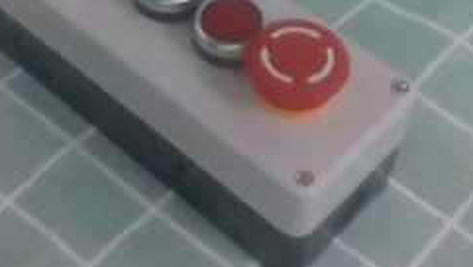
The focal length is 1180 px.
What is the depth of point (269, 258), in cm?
47.8
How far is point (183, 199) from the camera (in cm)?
50.1
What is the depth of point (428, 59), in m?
0.565
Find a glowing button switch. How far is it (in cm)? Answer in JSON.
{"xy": [295, 57], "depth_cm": 44.7}
